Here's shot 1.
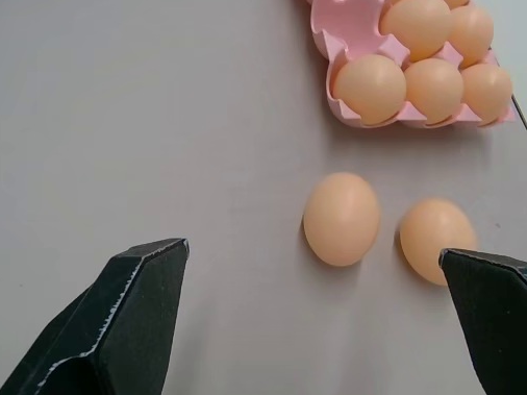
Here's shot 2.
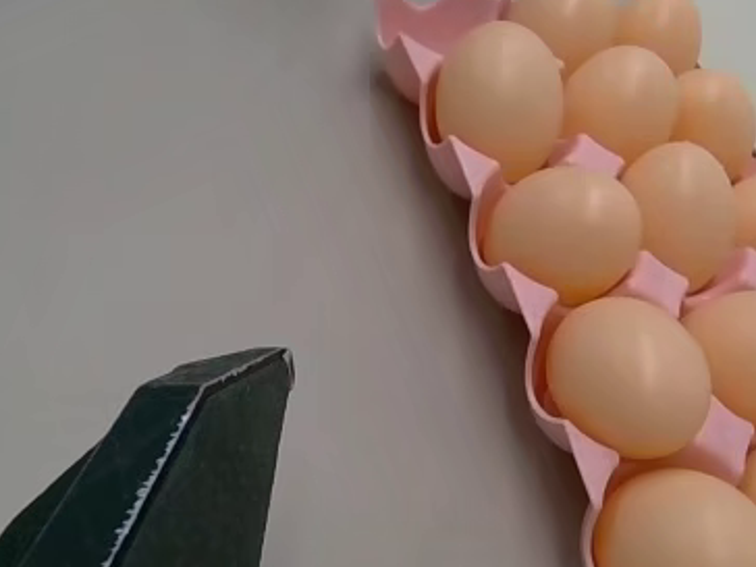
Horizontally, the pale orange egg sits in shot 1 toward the right.
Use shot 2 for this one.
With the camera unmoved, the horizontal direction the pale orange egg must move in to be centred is left.
